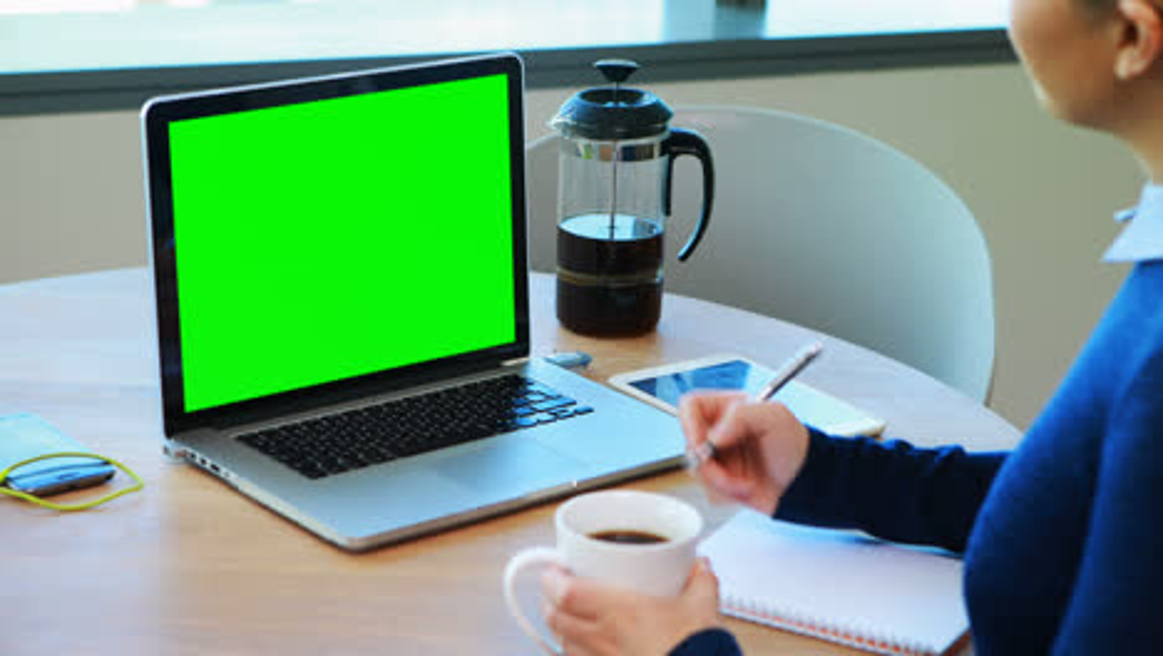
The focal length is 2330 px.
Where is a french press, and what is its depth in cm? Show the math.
Pixel: (617, 205)
Edges: (607, 334), (629, 63)
Apparent span = √((629 - 607)² + (334 - 63)²) = 272 px
Actual span ≈ 21.9 cm
Distance = focal length × actual span / apparent span = 2330 × 21.9 / 272 = 187.6 cm
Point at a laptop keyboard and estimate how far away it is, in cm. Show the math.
Pixel: (413, 426)
Edges: (244, 443), (592, 408)
Apparent span = √((592 - 244)² + (443 - 408)²) = 350 px
Actual span ≈ 24.8 cm
Distance = focal length × actual span / apparent span = 2330 × 24.8 / 350 = 165.1 cm
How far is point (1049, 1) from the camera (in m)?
1.276
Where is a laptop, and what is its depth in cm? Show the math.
Pixel: (366, 304)
Edges: (207, 95), (515, 508)
Apparent span = √((515 - 207)² + (508 - 95)²) = 515 px
Actual span ≈ 36.7 cm
Distance = focal length × actual span / apparent span = 2330 × 36.7 / 515 = 166.0 cm
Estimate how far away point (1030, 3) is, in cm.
128.5
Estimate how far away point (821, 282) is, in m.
2.184
